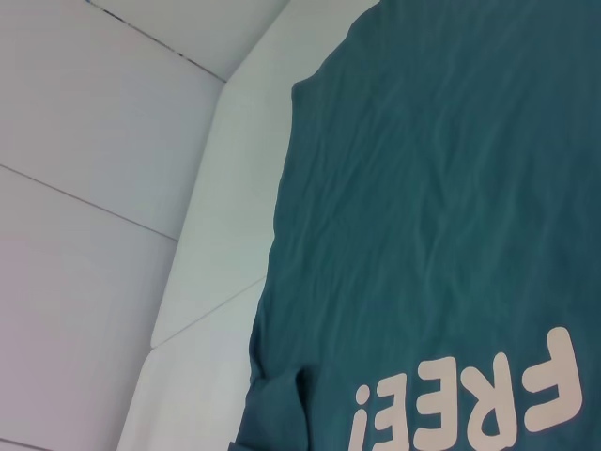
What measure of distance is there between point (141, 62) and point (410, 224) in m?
0.832

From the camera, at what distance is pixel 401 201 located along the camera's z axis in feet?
1.499

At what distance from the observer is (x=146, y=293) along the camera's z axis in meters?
0.973

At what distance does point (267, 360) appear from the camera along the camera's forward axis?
1.765 feet

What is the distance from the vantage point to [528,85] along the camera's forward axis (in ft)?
1.264

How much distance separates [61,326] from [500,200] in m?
0.740

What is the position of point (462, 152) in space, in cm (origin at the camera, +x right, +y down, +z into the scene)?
(11.4, -5.5, 41.6)

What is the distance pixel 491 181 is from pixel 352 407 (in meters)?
0.183

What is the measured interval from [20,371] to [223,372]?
0.394m

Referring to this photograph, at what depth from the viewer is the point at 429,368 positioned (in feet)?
1.173

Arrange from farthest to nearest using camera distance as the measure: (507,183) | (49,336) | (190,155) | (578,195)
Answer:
(190,155) > (49,336) > (507,183) > (578,195)

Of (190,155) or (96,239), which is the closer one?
(96,239)

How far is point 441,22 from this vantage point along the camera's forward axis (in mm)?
522

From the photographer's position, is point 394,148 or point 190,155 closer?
point 394,148

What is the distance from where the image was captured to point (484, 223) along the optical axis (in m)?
0.366

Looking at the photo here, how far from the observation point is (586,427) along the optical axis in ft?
0.835

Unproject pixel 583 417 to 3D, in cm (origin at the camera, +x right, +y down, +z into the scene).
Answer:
(12.5, 8.5, 25.8)

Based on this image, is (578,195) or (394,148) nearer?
(578,195)

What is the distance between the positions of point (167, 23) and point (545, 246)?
36.97 inches

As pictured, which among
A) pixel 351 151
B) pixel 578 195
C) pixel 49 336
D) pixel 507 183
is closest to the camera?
pixel 578 195

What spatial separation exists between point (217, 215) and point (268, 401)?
1.418 ft

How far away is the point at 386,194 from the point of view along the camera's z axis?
1.578 ft

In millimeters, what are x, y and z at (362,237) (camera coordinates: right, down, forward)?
(49, 7, 485)
